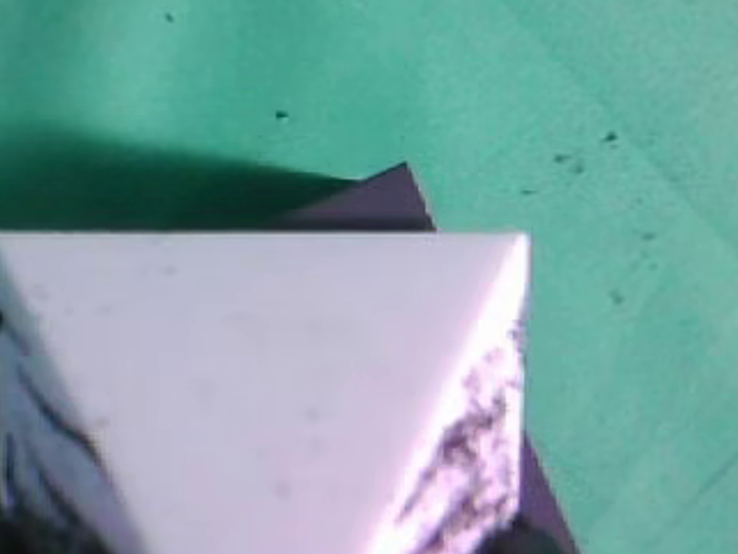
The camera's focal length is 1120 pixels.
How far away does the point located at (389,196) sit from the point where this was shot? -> Approx. 14.4 cm
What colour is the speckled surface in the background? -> Green
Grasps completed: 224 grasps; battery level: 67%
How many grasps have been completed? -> 224 grasps have been completed.
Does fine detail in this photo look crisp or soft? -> Fine detail looks soft and slightly blurry.
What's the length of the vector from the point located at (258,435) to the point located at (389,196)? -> Approx. 5.0 cm
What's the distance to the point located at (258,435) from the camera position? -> Approx. 10.2 cm
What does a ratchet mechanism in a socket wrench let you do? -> It lets you turn a fastener in one direction while swinging the handle back freely without removing the wrench.
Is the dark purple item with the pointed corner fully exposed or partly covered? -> Partly covered
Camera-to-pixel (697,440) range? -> Approx. 21.3 cm
